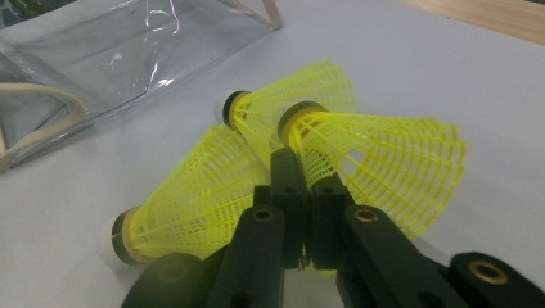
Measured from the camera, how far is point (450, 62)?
19.3 centimetres

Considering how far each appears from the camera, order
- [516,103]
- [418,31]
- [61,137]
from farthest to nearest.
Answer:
[418,31] > [61,137] > [516,103]

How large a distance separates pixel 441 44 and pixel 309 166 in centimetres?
17.8

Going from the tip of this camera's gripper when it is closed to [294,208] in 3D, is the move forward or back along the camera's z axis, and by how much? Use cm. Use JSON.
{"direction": "back", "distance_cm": 3.4}

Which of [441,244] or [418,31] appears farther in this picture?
[418,31]

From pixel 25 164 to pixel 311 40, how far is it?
23.4 centimetres

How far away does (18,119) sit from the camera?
0.721ft

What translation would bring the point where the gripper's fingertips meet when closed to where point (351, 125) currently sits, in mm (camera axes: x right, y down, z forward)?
(24, -20, 3)

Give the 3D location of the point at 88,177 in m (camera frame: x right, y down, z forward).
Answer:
(-0.117, 0.015, 0.176)

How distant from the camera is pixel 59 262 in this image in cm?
14.4

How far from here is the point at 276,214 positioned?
71 millimetres

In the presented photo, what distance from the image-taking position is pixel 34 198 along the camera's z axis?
17.3 centimetres

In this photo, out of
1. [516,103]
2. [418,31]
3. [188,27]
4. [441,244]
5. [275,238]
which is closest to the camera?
[275,238]

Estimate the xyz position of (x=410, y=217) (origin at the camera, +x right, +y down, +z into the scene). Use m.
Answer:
(0.058, 0.026, 0.115)

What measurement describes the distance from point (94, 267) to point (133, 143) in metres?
0.082

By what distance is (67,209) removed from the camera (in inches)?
6.43

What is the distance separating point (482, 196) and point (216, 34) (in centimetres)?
24.2

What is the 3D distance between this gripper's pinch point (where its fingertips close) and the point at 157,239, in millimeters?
63

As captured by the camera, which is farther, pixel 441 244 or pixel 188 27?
pixel 188 27

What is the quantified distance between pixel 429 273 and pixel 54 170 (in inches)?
8.65

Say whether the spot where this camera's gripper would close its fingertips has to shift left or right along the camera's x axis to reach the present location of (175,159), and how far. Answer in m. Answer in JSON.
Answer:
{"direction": "left", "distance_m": 0.070}

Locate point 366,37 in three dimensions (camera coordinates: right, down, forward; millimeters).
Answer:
(78, -95, 225)

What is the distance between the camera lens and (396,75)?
0.635 feet

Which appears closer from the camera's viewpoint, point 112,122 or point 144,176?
point 144,176

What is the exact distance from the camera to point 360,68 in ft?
0.666

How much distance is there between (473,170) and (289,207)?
0.117 meters

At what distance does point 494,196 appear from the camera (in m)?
0.132
